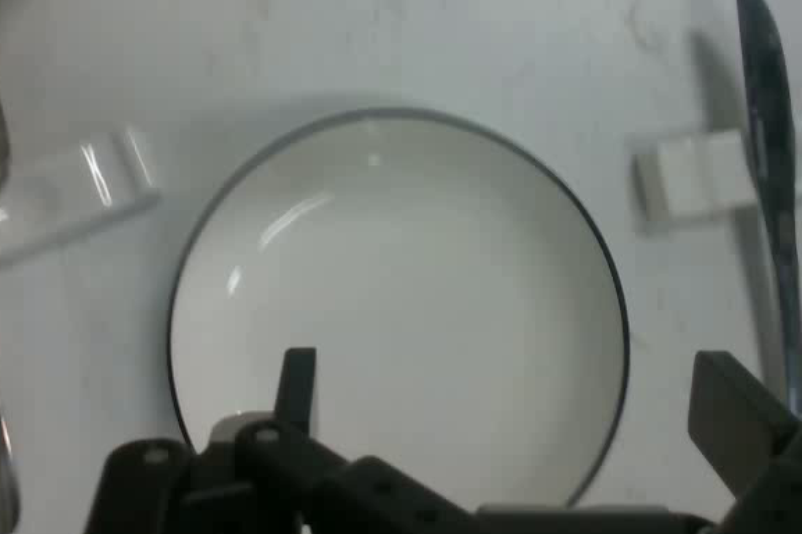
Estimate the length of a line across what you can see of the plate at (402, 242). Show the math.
Physical size: about 19.8 cm
Edge pixels: (186, 252), (627, 349)
Size in the image = sqrt((627 - 186)^2 + (349 - 252)^2) = 452 px
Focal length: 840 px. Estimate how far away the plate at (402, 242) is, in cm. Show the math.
Depth = focal length * physical size / size in the image = 840 * 19.8 / 452 = 36.8 cm
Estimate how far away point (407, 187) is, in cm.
38.5
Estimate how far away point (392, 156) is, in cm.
38.1
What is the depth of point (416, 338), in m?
0.385
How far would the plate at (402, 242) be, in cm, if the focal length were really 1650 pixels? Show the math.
Depth = focal length * physical size / size in the image = 1650 * 19.8 / 452 = 72.3 cm
